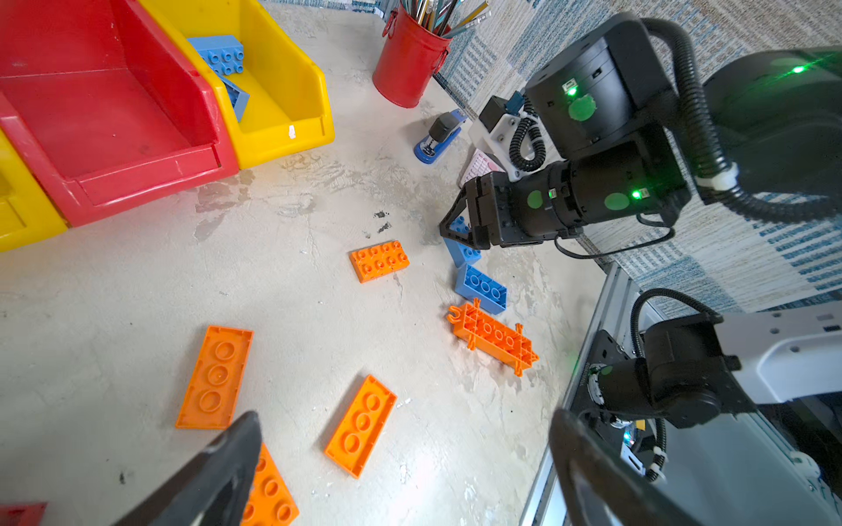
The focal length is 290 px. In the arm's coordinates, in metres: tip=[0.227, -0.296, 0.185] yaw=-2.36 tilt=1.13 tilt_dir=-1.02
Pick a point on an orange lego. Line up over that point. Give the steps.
Orange lego: at (208, 404)
Spot straight below the gripper: (302, 455)
Gap right in the picture ≈ -0.069 m
Gap up in the picture ≈ 0.027 m
Picture right, in the arm's axes = (cos(yaw), sin(yaw)) = (cos(-2.36), sin(-2.36)) = (-0.710, -0.704)
Picture up, in the arm's axes = (-sin(yaw), cos(yaw)) = (0.704, -0.710)
Move = gap right × picture right + gap up × picture up = -0.069 × (-0.710, -0.704) + 0.027 × (0.704, -0.710) = (0.068, 0.029) m
Target = tip + move = (0.227, -0.296) + (0.068, 0.029) = (0.295, -0.267) m
Distance to move = √(0.068² + 0.029²) = 0.074 m
Already lined up (within 0.02 m)? 0.074 ≥ 0.02, so no
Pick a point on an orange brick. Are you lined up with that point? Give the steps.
Orange brick: at (487, 335)
Spot straight below the gripper: (302, 455)
Gap right in the picture ≈ 0.178 m
Gap up in the picture ≈ 0.108 m
Picture right, in the arm's axes = (cos(yaw), sin(yaw)) = (cos(-2.36), sin(-2.36)) = (-0.710, -0.704)
Picture up, in the arm's axes = (-sin(yaw), cos(yaw)) = (0.704, -0.710)
Move = gap right × picture right + gap up × picture up = 0.178 × (-0.710, -0.704) + 0.108 × (0.704, -0.710) = (-0.050, -0.202) m
Target = tip + move = (0.227, -0.296) + (-0.050, -0.202) = (0.177, -0.498) m
Distance to move = √((-0.050)² + (-0.202)²) = 0.208 m
Lined up (within 0.02 m)? 0.208 ≥ 0.02, so no
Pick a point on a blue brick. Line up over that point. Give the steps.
Blue brick: at (475, 286)
Spot straight below the gripper: (302, 455)
Gap right in the picture ≈ 0.168 m
Gap up in the picture ≈ 0.163 m
Picture right, in the arm's axes = (cos(yaw), sin(yaw)) = (cos(-2.36), sin(-2.36)) = (-0.710, -0.704)
Picture up, in the arm's axes = (-sin(yaw), cos(yaw)) = (0.704, -0.710)
Move = gap right × picture right + gap up × picture up = 0.168 × (-0.710, -0.704) + 0.163 × (0.704, -0.710) = (-0.005, -0.234) m
Target = tip + move = (0.227, -0.296) + (-0.005, -0.234) = (0.222, -0.530) m
Distance to move = √((-0.005)² + (-0.234)²) = 0.234 m
Already lined up (within 0.02 m)? 0.234 ≥ 0.02, so no
